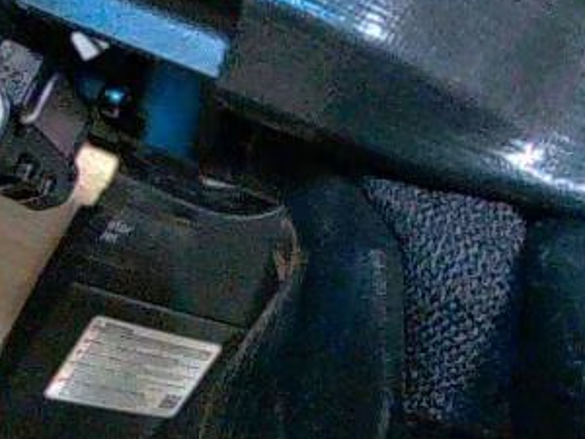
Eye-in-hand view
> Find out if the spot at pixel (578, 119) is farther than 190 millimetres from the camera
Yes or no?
no
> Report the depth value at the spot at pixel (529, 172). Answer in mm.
80 millimetres
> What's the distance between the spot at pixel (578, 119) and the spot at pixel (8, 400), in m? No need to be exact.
0.31 metres
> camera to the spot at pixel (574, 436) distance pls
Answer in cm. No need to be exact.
6 centimetres
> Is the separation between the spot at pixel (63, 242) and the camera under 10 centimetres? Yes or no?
no
